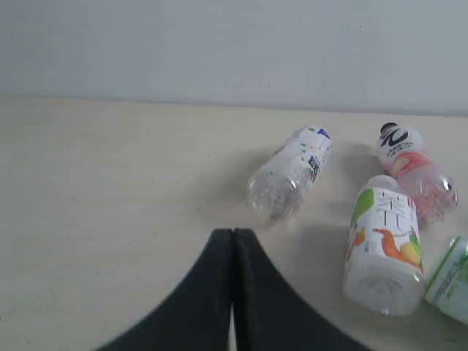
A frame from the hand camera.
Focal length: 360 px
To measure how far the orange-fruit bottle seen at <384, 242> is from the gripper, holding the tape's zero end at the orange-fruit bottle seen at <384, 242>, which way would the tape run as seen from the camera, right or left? Left.
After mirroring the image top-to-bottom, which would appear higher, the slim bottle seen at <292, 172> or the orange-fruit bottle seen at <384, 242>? The orange-fruit bottle.
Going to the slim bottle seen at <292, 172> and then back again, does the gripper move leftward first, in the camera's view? No.
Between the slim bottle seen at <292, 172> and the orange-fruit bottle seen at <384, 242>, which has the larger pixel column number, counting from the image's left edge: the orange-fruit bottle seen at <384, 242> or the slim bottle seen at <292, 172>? The orange-fruit bottle.
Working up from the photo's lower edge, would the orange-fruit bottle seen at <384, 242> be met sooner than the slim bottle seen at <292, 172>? Yes.
